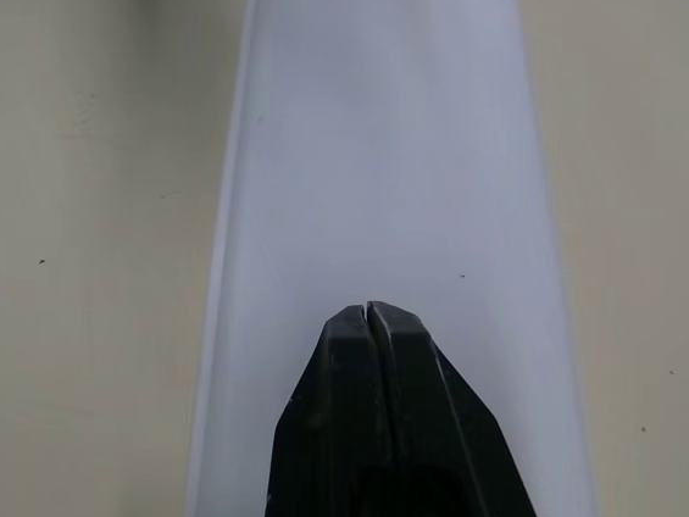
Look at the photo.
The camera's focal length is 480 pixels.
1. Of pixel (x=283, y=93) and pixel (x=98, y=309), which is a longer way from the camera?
pixel (x=283, y=93)
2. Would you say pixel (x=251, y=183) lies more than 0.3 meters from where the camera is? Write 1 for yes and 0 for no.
0
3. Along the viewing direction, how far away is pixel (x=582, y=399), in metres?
0.121 meters
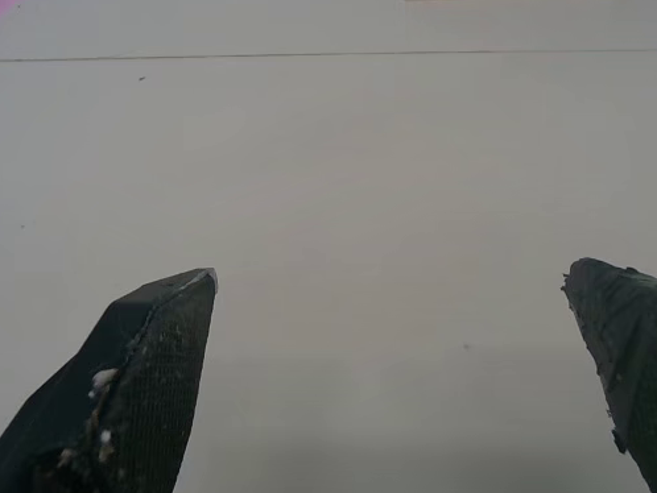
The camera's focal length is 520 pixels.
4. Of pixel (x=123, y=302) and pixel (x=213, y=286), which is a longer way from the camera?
pixel (x=213, y=286)
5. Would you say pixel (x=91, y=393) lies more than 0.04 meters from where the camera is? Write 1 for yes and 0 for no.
1
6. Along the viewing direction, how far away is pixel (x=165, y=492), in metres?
0.074 meters
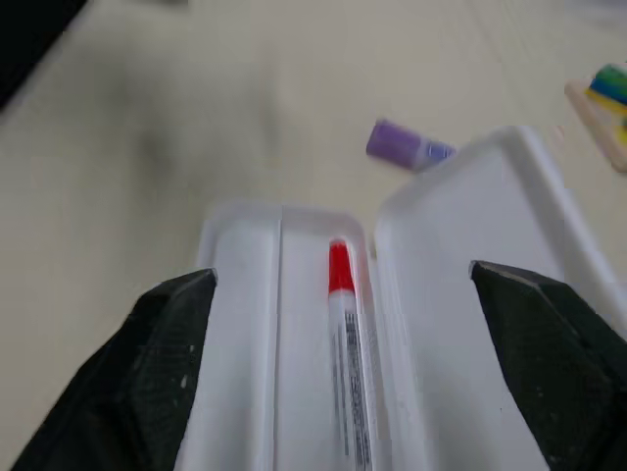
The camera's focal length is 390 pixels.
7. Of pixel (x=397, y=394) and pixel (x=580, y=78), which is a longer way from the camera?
pixel (x=580, y=78)
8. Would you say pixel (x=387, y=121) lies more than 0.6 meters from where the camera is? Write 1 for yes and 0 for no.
0
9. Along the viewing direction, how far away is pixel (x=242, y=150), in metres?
0.252 meters
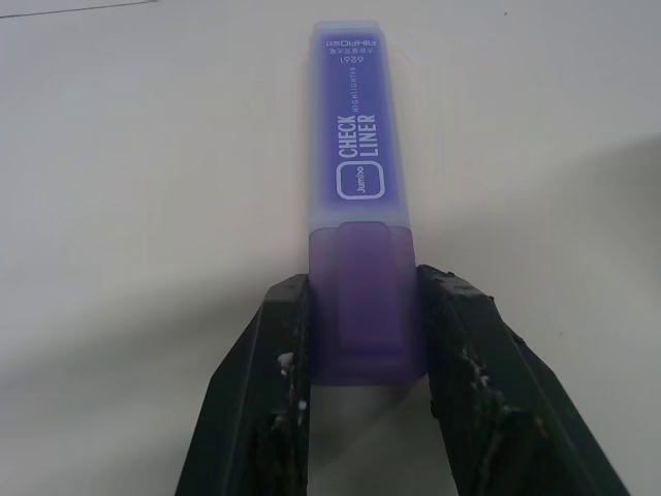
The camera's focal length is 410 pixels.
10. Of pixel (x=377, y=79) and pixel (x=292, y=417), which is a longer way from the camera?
pixel (x=377, y=79)
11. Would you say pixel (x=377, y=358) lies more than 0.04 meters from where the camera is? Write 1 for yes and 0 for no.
1
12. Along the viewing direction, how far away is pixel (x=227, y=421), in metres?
0.057 meters
